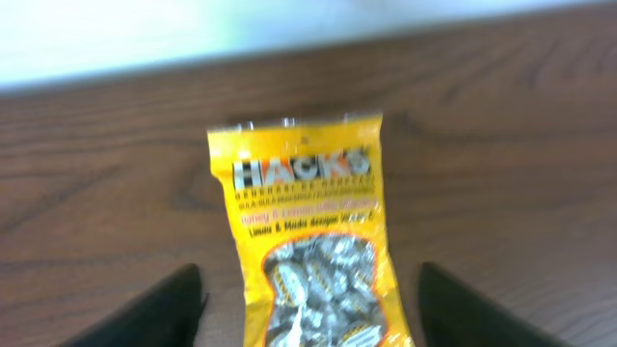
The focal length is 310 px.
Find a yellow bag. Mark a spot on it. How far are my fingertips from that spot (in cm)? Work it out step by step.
Where the fingertips would meet: pixel (305, 287), depth ≈ 9.5 cm
Yellow bag: pixel (296, 172), depth ≈ 19.7 cm
Forward = object depth - fingertip depth = 19.7 - 9.5 = 10.2 cm
Right of the fingertips ≈ -0.6 cm
Down from the fingertips ≈ -3.5 cm
Straight-line distance = sqrt(forward^2 + right^2 + down^2) = sqrt(10.2^2 + (-0.6)^2 + (-3.5)^2) = 10.8 cm
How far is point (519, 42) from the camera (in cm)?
26.1
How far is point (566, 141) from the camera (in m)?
0.246
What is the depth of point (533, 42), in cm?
26.2
